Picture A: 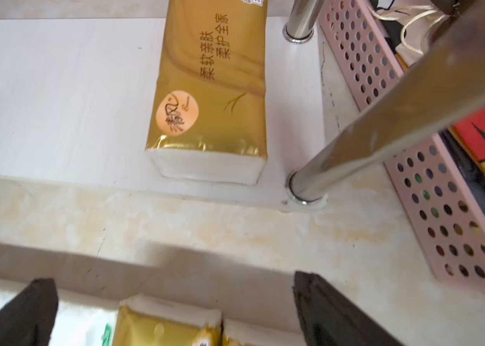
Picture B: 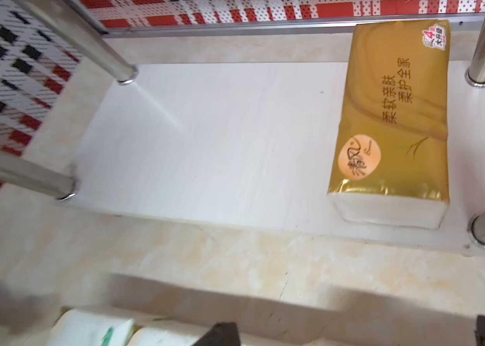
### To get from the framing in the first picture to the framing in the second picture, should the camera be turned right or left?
left

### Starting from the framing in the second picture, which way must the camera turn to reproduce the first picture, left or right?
right

